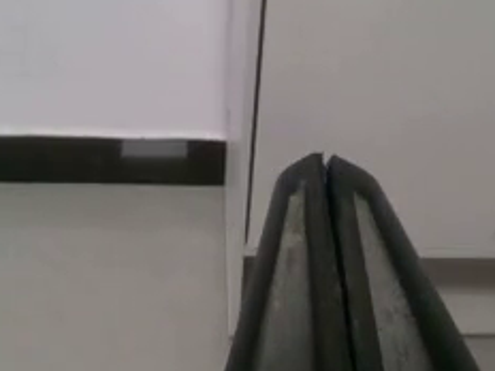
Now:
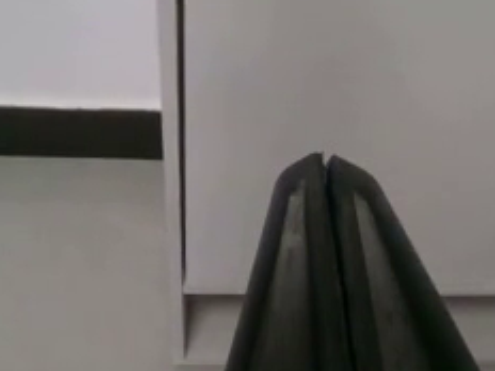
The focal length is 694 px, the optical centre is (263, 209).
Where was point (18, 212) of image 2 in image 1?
[89, 224]
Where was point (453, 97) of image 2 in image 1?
[456, 70]
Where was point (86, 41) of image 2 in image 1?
[151, 79]
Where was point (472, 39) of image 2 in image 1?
[467, 24]
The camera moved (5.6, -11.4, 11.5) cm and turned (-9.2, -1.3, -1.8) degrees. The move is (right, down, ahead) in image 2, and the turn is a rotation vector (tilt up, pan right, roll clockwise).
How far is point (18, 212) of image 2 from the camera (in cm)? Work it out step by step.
Match in image 1: (89, 224)
Lens distortion: small
Without the rotation = (89, 224) rotated by (9.2, 1.3, 1.8) degrees = (105, 107)
Disparity in y = 107 - 212 = -105 px
Pixels from centre = 107 - 209 = -102 px
Depth = (focal length * move down - pixels from centre * move ahead) / disparity = (694 * (-11.4) - (-102) * 11.5) / (-105) = (-7911.6 - (-1173)) / (-105) = -6738.6 / (-105) = 64.2 cm
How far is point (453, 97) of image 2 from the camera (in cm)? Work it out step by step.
Match in image 1: (456, 70)
Lens distortion: small
Without the rotation = (456, 70) rotated by (9.2, 1.3, 1.8) degrees = (489, -45)
Disparity in y = -45 - 97 = -142 px
Pixels from centre = -45 - 209 = -254 px
Depth = (focal length * move down - pixels from centre * move ahead) / disparity = (694 * (-11.4) - (-254) * 11.5) / (-142) = (-7911.6 - (-2921)) / (-142) = -4990.6 / (-142) = 35.1 cm
